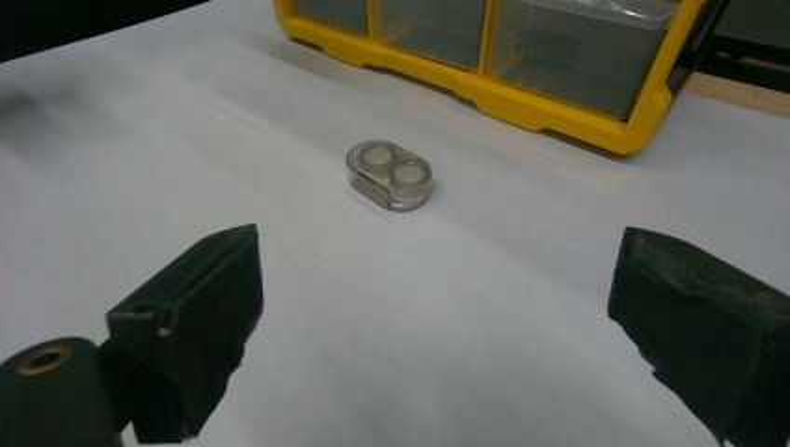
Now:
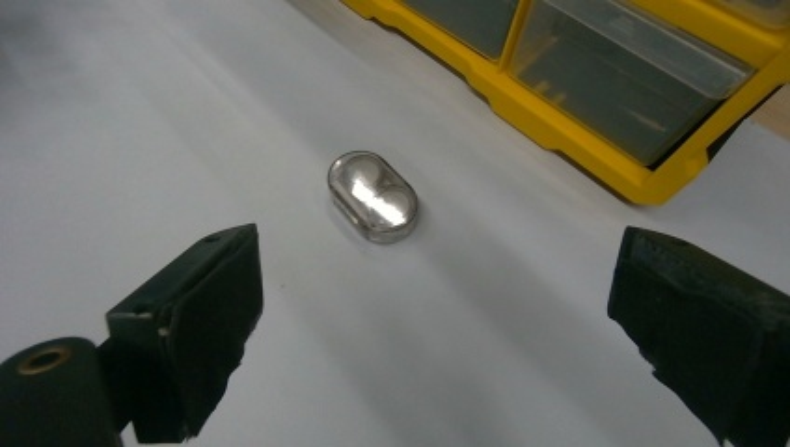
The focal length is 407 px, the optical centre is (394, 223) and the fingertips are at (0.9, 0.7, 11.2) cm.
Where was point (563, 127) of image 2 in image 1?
[545, 105]
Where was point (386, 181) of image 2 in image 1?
[400, 158]
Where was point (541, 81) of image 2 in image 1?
[517, 80]
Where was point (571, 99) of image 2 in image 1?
[545, 82]
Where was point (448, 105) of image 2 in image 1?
[441, 113]
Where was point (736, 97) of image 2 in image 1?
[675, 24]
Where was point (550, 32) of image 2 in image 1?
[515, 49]
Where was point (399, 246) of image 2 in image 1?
[419, 212]
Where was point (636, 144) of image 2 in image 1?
[608, 102]
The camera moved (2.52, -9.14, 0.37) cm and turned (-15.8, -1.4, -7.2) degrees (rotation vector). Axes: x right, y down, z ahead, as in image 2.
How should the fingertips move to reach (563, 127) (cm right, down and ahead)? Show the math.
Same point in image 1: (545, 105)
Lens distortion: small
Corrected for the turn = (545, 105) rotated by (15.8, 1.4, 7.2) degrees = (599, -8)
Shift in y = -8 - 127 = -135 px
Pixels from centre = -8 - 223 = -231 px
Depth = (focal length · move down - pixels from centre · move ahead) / shift = (407 · (-9.14) - (-231) · 0.37) / (-135) = (-3719.98 - (-85.47)) / (-135) = -3634.51 / (-135) = 26.9 cm
Right of the camera = (x - centre x) · depth / focal length = (563 - 394) · 26.9 / 407 = 11.2 cm
Down from the camera = (y - centre y) · depth / focal length = (127 - 223) · 26.9 / 407 = -6.3 cm
From the fingertips = (right, down, depth) - fingertips = (11.2, -6.3, 26.9) - (0.9, 0.7, 11.2) = (10.3, -7.0, 15.7) cm
Between the fingers? no
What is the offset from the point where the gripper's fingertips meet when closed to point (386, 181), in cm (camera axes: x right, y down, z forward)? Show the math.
Same point in image 1: (400, 158)
Lens distortion: small
Corrected for the turn = (400, 158) rotated by (15.8, 1.4, 7.2) degrees = (427, 37)
Shift in y = 37 - 181 = -144 px
Pixels from centre = 37 - 223 = -186 px
Depth = (focal length · move down - pixels from centre · move ahead) / shift = (407 · (-9.14) - (-186) · 0.37) / (-144) = (-3719.98 - (-68.82)) / (-144) = -3651.16 / (-144) = 25.4 cm
Right of the camera = (x - centre x) · depth / focal length = (386 - 394) · 25.4 / 407 = -0.5 cm
Down from the camera = (y - centre y) · depth / focal length = (181 - 223) · 25.4 / 407 = -2.6 cm
From the fingertips = (right, down, depth) - fingertips = (-0.5, -2.6, 25.4) - (0.9, 0.7, 11.2) = (-1.4, -3.3, 14.2) cm
Between the fingers? no
